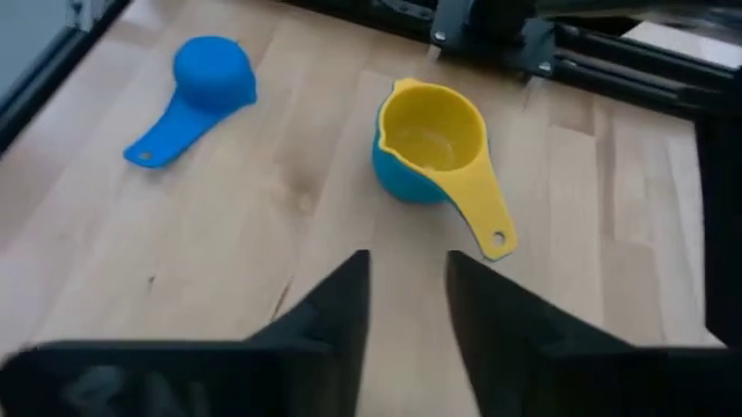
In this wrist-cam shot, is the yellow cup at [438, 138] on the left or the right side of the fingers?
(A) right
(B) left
A
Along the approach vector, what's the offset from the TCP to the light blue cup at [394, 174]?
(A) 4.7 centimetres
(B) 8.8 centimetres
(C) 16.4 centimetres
C
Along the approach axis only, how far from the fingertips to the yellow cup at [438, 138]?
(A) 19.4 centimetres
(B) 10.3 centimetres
A
